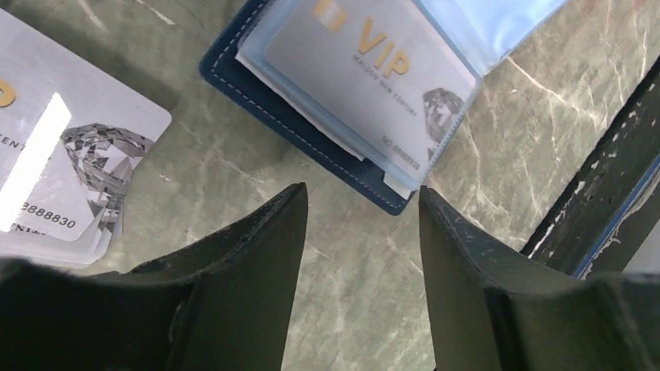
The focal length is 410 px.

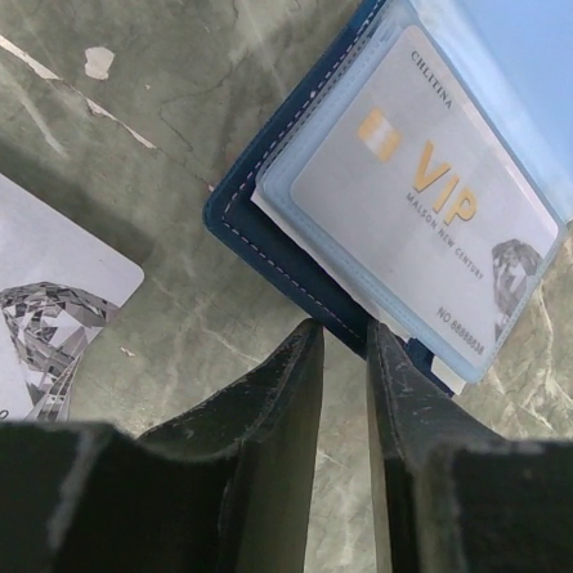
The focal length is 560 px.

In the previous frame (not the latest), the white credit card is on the left.
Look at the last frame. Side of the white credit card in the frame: right.
